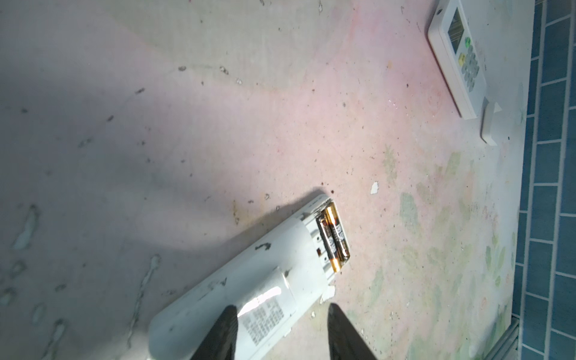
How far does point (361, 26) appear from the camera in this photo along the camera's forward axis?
164 millimetres

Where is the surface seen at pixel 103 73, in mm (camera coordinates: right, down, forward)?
(-75, -49, 86)

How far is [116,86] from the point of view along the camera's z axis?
0.088 m

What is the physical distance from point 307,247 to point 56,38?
142mm

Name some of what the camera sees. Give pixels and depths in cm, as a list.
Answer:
- white remote control (249, 280): 10.6 cm

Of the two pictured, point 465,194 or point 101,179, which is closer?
point 101,179

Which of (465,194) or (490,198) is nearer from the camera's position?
(465,194)

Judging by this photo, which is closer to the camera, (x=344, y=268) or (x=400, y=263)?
(x=344, y=268)

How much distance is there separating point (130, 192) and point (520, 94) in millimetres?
664

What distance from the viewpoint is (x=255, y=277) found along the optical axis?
108 millimetres

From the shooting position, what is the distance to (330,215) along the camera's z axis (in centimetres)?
14.0

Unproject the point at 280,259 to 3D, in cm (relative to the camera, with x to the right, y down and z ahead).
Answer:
(0.0, 3.3, 11.4)

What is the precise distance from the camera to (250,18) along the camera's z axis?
0.383ft

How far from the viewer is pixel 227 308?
0.088 meters

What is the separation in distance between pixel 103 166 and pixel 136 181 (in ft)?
0.042

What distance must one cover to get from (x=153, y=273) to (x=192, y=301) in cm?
2.3

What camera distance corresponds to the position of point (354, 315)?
179 mm

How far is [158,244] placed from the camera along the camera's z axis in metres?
0.099
